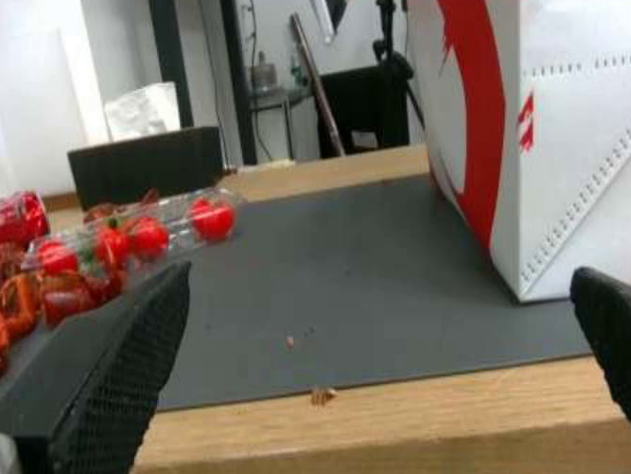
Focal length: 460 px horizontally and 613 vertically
pixel column 215, row 89 behind pixel column 568, row 348 (depth) (cm): 110.4
pixel column 519, row 68 distance from viewpoint (cm): 22.9
nearest to cam (pixel column 226, row 363|pixel column 29, row 59): pixel column 226, row 363
pixel column 326, row 464 depth (cm): 18.8
